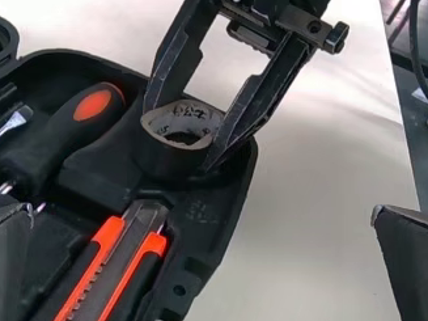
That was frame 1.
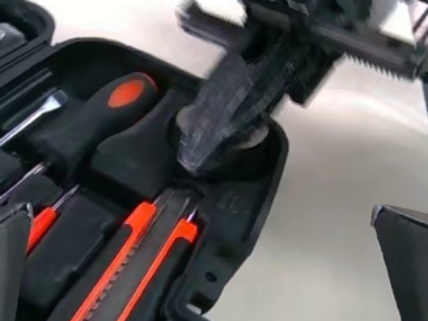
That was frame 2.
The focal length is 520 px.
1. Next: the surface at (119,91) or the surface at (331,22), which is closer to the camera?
surface at (331,22)
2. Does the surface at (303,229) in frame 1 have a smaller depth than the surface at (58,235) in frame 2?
No
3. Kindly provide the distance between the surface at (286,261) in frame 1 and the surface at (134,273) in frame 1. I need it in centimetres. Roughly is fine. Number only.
7
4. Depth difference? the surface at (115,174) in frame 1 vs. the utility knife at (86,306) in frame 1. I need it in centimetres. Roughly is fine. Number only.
5
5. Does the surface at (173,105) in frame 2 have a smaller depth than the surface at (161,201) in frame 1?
No
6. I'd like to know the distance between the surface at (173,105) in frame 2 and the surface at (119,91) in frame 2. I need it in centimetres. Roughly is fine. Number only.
3
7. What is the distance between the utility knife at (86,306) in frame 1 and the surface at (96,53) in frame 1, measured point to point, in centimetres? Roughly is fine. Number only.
18
